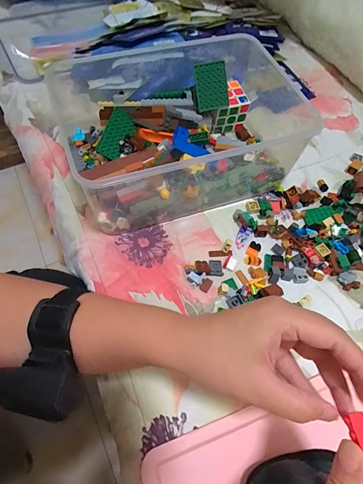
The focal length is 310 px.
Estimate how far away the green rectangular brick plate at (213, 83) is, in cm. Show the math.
Opposite edges: (208, 62), (213, 111)
Physical span ~ 7.3 cm
Span in pixels = sqrt((213 - 208)**2 + (111 - 62)**2) = 49 px
Distance = focal length * physical span / span in pixels = 310 * 7.3 / 49 = 46.2 cm
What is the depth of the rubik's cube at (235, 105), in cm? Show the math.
Opposite edges: (237, 80), (213, 133)
Physical span ~ 9.8 cm
Span in pixels = sqrt((237 - 213)**2 + (133 - 80)**2) = 58 px
Distance = focal length * physical span / span in pixels = 310 * 9.8 / 58 = 52.4 cm
